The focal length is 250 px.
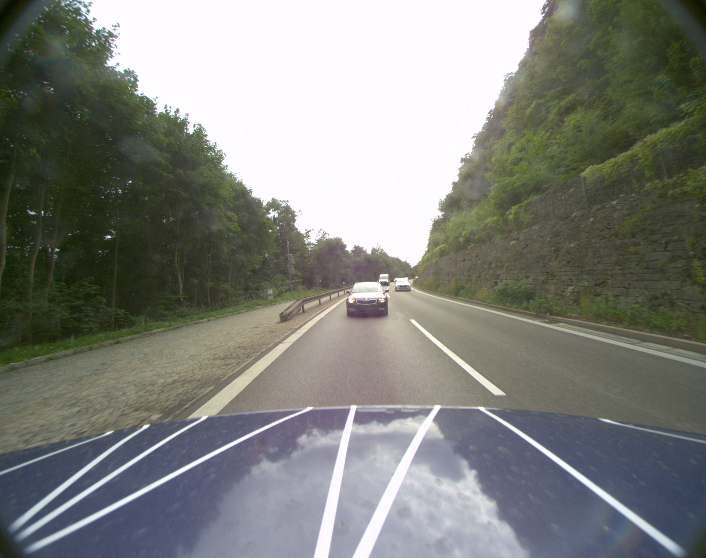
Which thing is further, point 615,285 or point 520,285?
point 520,285

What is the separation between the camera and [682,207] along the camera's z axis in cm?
622

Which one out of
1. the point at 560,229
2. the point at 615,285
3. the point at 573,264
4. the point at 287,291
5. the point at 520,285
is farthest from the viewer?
the point at 287,291

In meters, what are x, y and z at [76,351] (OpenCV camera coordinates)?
(-9.57, 2.41, 8.54)

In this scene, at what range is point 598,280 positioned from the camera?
7.99 m

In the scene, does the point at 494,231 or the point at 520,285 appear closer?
the point at 520,285

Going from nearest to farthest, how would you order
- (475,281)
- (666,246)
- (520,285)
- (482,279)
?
(666,246), (520,285), (482,279), (475,281)

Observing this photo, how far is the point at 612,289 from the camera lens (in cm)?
741

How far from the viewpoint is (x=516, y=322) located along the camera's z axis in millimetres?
8744

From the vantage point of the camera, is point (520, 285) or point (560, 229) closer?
point (560, 229)

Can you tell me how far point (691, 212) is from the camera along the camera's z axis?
5.98 metres

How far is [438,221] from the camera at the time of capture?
54772mm

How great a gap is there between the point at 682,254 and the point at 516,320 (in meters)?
4.37

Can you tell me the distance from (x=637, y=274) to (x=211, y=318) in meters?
19.3

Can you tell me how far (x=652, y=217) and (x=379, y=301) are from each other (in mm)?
9148

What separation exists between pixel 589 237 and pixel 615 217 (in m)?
0.96

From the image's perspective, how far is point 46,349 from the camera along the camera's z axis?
8.83 metres

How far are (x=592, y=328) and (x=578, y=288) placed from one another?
207 centimetres

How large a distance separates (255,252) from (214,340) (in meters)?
22.3

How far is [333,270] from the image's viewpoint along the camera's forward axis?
60.2 meters

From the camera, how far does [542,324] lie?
8388 millimetres

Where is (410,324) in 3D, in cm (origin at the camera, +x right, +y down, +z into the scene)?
(202, 155, 900)

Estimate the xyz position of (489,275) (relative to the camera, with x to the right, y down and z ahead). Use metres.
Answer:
(8.29, -0.40, 15.20)
